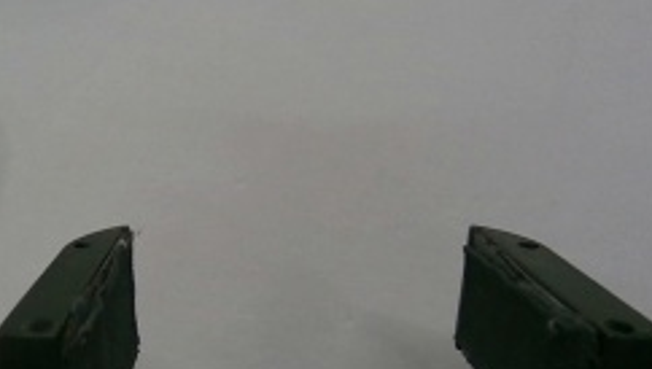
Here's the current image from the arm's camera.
Operator: What's the depth of the surface at x=125, y=106 in this frame? Reply in plain English.
Robot: The distance between the lens and the surface at x=125, y=106 is 16.7 centimeters.
Operator: Work out how far the surface at x=106, y=36 is from the camera's viewpoint. Reply in plain English.
Robot: The distance from the camera to the surface at x=106, y=36 comes out to 18.6 centimeters.
Operator: So is the surface at x=243, y=114 further from the camera than 9 centimeters, would you say?
Robot: yep
Operator: Are the camera and the surface at x=211, y=292 less than 28 centimeters apart?
Robot: yep
